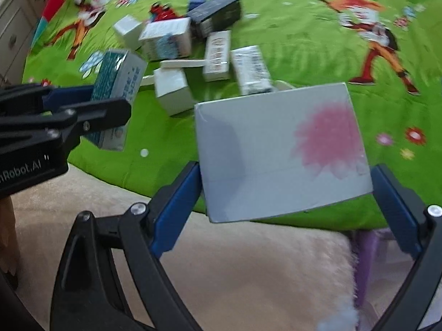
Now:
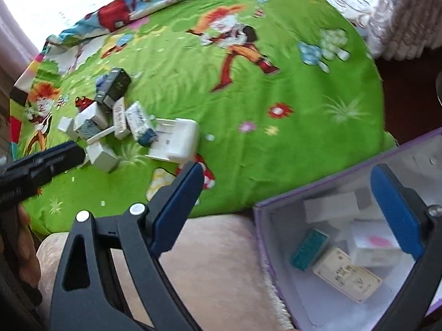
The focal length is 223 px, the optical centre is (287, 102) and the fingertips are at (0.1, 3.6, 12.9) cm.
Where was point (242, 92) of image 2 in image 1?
[383, 98]
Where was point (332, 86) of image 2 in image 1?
out of view
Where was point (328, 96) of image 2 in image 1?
out of view
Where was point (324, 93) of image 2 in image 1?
out of view
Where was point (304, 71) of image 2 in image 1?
[441, 106]
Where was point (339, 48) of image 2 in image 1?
out of view
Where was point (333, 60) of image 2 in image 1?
out of view
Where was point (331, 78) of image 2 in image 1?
out of view
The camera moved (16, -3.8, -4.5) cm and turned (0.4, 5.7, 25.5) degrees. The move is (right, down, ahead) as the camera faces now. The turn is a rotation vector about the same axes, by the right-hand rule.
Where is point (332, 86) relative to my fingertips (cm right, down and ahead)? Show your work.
In image 1: out of view, so can't triangulate
Depth ≈ 32.7 cm
Right of the camera ≈ 6.8 cm
Down from the camera ≈ -2.4 cm
Offset = (right, down, depth) - fingertips = (6.8, -2.4, 32.7) - (0.1, 3.6, 12.9) = (6.7, -6.0, 19.8) cm
Would the fingertips close on that exact spot? no
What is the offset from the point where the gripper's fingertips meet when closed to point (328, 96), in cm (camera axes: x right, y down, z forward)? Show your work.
In image 1: out of view, so can't triangulate
Depth ≈ 32.0 cm
Right of the camera = (x - centre x) · depth / focal length = (328 - 287) · 32.0 / 223 = 5.9 cm
Down from the camera = (y - centre y) · depth / focal length = (96 - 102) · 32.0 / 223 = -0.9 cm
Offset = (right, down, depth) - fingertips = (5.9, -0.9, 32.0) - (0.1, 3.6, 12.9) = (5.8, -4.5, 19.1) cm
Would the fingertips close on that exact spot? no
